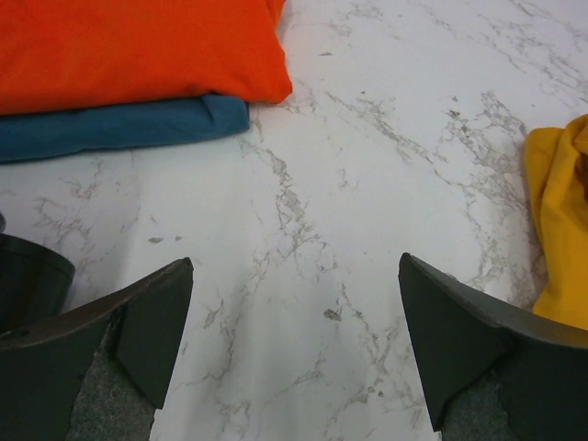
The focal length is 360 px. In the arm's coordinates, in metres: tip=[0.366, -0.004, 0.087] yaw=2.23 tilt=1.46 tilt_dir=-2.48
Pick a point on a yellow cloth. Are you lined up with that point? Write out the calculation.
Yellow cloth: pixel (556, 163)
Where the gripper would land, going straight down: (297, 324)
Offset right in the image: about 0.170 m
Offset up in the image: about 0.096 m
Image right, in the arm's axes = (cos(yaw), sin(yaw)) = (cos(2.23), sin(2.23)) = (-0.612, 0.790)
Image up, in the arm's axes = (-sin(yaw), cos(yaw)) = (-0.790, -0.612)
Move = offset right * image right + offset up * image up = 0.170 * (-0.612, 0.790) + 0.096 * (-0.790, -0.612) = (-0.180, 0.076) m
New position = tip + move = (0.366, -0.004) + (-0.180, 0.076) = (0.186, 0.072) m
Distance to move = sqrt((-0.180)^2 + 0.076^2) = 0.195 m
Lined up (within 0.02 m)? 0.195 >= 0.02, so no
